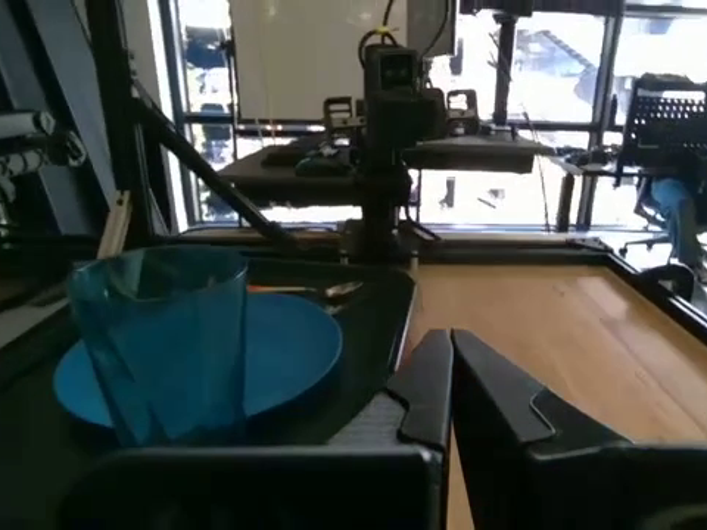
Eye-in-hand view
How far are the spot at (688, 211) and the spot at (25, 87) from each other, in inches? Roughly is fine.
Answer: 146 in
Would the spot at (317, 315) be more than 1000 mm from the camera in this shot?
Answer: nope
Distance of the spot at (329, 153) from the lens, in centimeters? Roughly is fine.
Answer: 124 cm
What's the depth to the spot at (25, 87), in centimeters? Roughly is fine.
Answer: 244 cm
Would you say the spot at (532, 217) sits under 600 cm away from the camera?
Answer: yep
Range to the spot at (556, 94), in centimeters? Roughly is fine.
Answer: 338 cm
